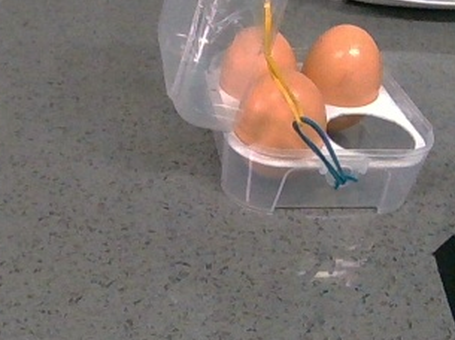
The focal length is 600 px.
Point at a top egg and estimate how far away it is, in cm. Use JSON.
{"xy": [345, 63], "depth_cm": 29.6}
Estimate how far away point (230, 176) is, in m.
0.278
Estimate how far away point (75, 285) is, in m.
0.235
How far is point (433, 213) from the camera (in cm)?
28.5
